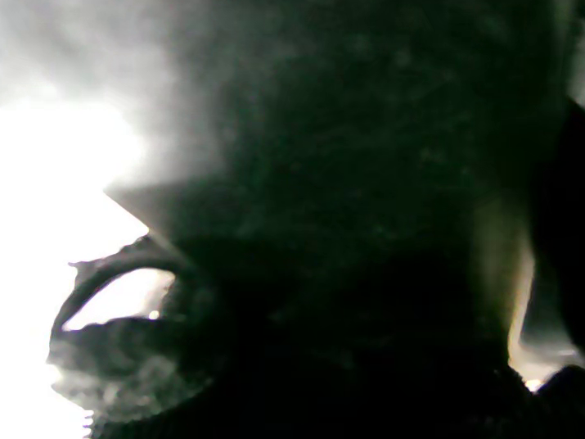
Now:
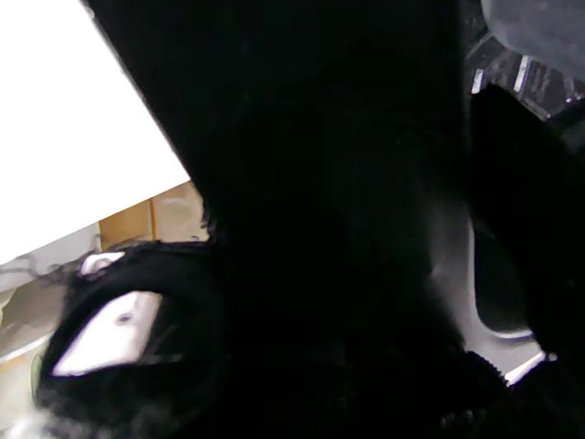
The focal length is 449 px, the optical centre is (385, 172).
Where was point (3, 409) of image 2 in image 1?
out of view
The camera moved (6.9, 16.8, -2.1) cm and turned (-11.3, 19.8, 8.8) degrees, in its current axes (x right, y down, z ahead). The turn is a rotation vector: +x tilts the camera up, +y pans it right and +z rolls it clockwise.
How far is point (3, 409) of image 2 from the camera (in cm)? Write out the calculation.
In image 1: out of view, so can't triangulate
Depth ≈ 57.4 cm
